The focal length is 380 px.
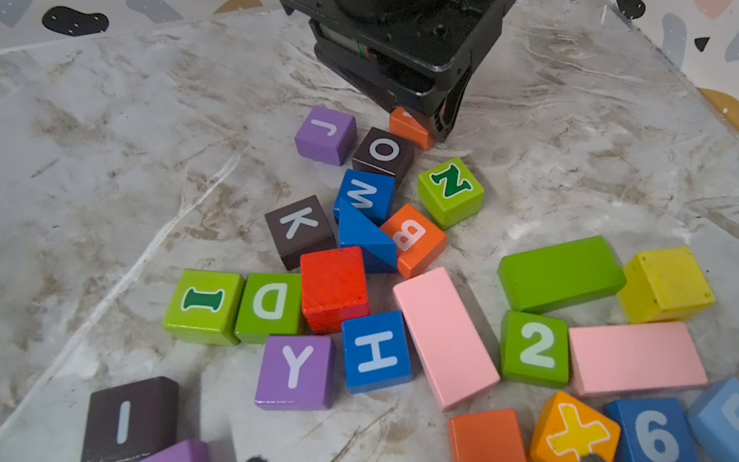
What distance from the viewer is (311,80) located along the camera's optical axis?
12.05 inches

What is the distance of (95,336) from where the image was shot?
8.24 inches

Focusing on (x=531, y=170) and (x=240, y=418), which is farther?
(x=531, y=170)

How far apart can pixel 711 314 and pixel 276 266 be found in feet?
0.79

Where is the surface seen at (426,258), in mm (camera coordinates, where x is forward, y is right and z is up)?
(202, 31, -14)

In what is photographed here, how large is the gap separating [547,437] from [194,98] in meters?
0.30

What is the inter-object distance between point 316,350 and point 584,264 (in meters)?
0.14

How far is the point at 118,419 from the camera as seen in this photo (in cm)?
17.1

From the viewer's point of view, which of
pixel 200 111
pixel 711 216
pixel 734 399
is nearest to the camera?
pixel 734 399

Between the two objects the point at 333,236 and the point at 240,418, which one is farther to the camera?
the point at 333,236

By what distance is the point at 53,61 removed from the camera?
33.3 centimetres

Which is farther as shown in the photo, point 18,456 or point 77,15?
point 77,15

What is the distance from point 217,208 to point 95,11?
0.29 m

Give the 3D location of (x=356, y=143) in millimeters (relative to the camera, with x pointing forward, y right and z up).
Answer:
(269, -6, 55)

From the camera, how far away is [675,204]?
22.2cm

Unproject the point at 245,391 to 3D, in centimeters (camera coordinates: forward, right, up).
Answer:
(18.6, -5.6, -7.1)

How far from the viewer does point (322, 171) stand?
25.7 cm

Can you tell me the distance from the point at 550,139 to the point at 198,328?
23.9cm

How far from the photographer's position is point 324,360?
0.574ft

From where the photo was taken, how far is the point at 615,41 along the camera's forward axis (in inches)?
12.38

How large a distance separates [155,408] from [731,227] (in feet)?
1.07

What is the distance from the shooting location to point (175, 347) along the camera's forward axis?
20.2cm

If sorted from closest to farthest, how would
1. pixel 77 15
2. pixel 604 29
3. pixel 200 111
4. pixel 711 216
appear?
pixel 711 216, pixel 200 111, pixel 604 29, pixel 77 15
